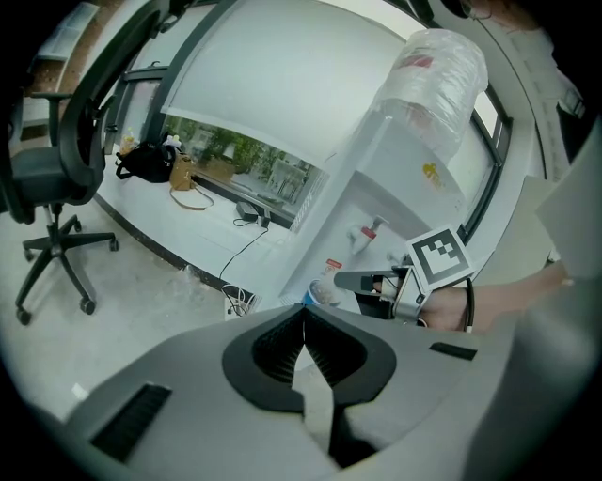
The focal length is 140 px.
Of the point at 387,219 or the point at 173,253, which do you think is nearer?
the point at 387,219

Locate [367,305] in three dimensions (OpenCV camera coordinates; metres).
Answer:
(0.102, 0.105, 0.199)

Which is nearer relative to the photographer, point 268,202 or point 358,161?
point 358,161

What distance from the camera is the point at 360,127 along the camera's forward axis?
0.163m

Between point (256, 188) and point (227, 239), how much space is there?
0.483m

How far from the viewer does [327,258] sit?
28.6cm

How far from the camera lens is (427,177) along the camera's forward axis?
178 millimetres

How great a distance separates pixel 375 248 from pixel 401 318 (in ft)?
0.533

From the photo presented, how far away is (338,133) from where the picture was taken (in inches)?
26.62

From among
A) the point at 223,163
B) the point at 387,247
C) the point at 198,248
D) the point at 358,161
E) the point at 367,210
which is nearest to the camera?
the point at 358,161

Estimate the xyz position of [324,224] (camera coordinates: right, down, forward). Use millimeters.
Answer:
(39, -26, 248)

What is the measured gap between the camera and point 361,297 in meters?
0.207

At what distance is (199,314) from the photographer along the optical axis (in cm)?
53.1

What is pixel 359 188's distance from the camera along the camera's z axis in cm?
21.1

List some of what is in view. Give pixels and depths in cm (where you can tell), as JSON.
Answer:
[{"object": "large clear water bottle", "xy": [440, 67]}, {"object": "cup", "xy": [324, 293], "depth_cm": 28.4}, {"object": "office chair", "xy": [53, 178]}]

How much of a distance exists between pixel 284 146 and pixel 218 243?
2.071ft

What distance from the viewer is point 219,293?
0.675 m

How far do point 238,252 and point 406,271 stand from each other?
0.595 m
